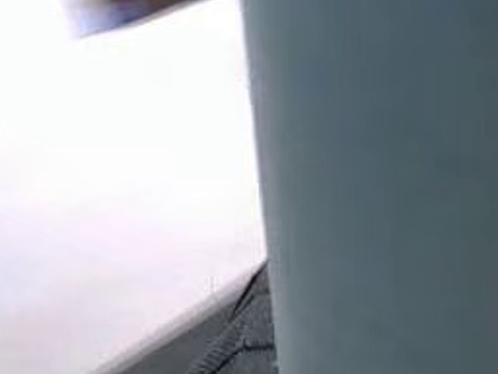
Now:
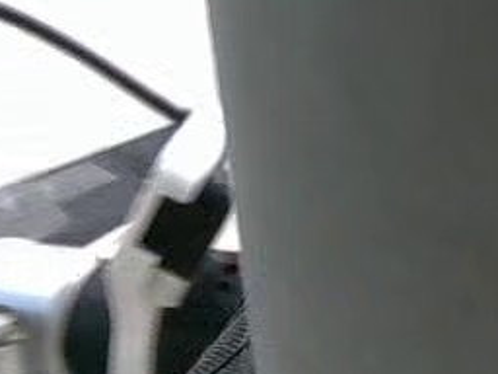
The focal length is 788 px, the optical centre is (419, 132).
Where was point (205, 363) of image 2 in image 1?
on the gripper
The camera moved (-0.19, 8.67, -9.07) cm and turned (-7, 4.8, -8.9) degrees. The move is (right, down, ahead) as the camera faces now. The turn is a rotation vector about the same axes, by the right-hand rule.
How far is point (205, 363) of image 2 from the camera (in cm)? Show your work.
Match in image 1: it moves with the camera, so can't triangulate
Depth by eye ≈ 7.9 cm
